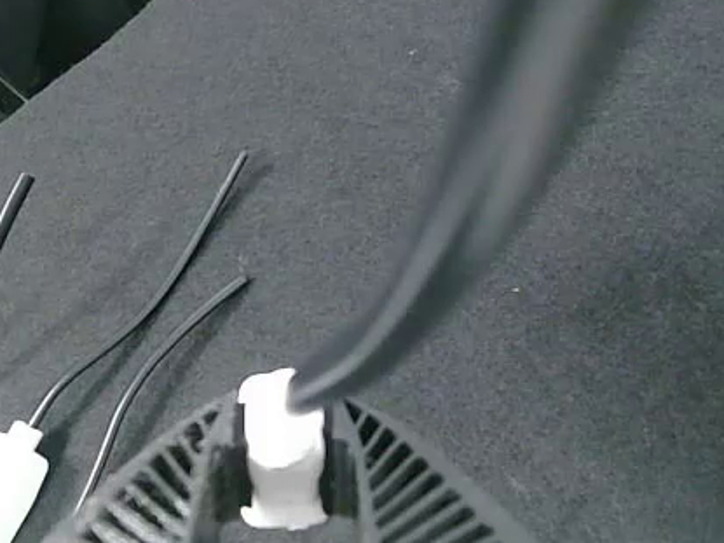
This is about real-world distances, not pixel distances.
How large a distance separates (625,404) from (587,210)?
0.202 feet

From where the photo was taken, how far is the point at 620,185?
240 mm

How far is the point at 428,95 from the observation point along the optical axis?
0.288 m

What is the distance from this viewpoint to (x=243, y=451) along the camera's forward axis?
4.78 inches

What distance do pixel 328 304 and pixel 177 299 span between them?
0.065 metres

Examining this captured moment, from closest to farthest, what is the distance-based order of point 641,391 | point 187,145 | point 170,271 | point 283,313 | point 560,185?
point 641,391, point 560,185, point 283,313, point 170,271, point 187,145

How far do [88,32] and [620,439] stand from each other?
96.6 cm

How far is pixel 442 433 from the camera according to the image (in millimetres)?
226

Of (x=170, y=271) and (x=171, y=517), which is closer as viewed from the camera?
(x=171, y=517)

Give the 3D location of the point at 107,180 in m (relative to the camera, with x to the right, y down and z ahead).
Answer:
(-0.110, -0.039, 0.341)

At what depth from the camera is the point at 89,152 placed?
355 millimetres

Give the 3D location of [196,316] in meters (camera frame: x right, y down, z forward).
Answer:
(-0.059, 0.016, 0.281)

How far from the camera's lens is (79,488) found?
0.270 metres

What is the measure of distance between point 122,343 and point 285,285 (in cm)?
6.9

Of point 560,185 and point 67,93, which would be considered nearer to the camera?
point 560,185

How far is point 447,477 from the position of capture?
105 mm

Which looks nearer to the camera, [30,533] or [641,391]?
[641,391]

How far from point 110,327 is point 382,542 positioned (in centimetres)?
22.8

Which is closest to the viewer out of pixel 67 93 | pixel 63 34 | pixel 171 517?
pixel 171 517

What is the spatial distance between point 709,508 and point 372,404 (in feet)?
0.312

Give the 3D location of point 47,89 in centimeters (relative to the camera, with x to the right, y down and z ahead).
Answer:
(-15.4, -8.9, 39.2)

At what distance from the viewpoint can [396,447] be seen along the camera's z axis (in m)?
0.114

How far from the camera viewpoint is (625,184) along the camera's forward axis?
24.0 cm
